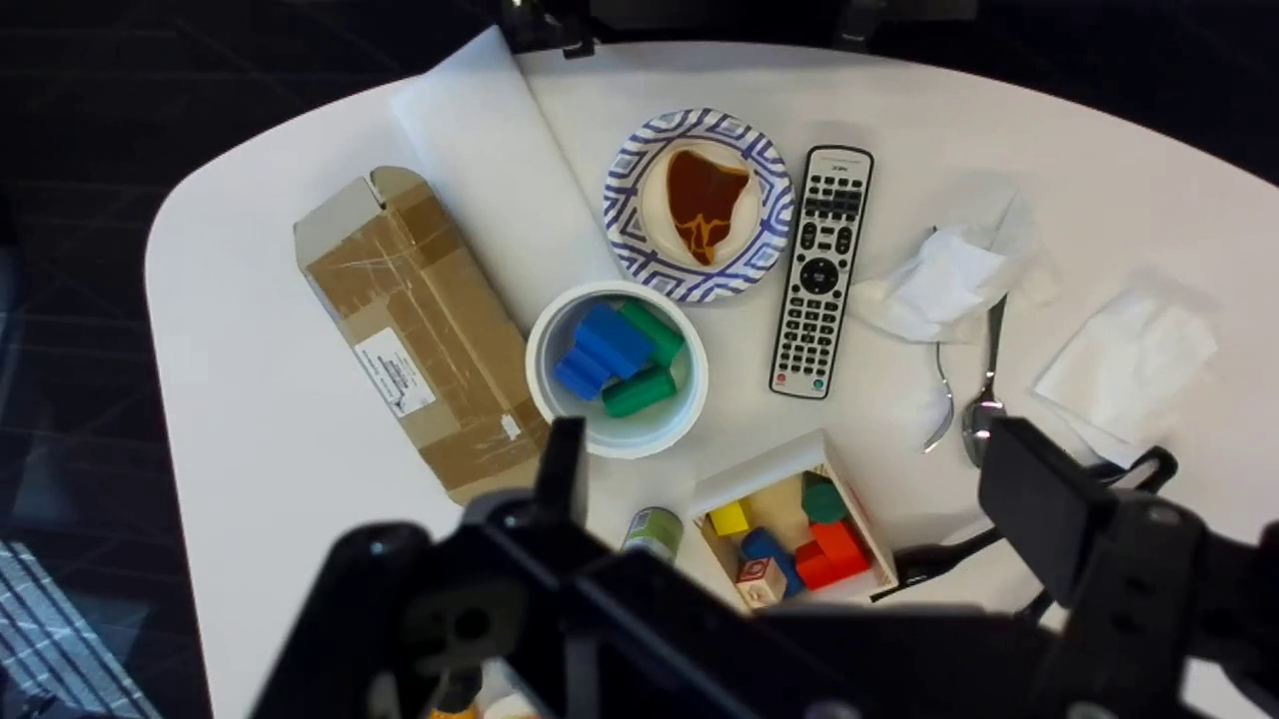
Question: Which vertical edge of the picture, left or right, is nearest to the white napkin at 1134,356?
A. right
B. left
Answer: A

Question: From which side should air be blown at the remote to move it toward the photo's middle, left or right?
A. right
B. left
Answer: A

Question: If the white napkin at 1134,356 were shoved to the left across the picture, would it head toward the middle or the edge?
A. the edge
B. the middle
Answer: B

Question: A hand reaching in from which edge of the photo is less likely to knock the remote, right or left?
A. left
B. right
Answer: A

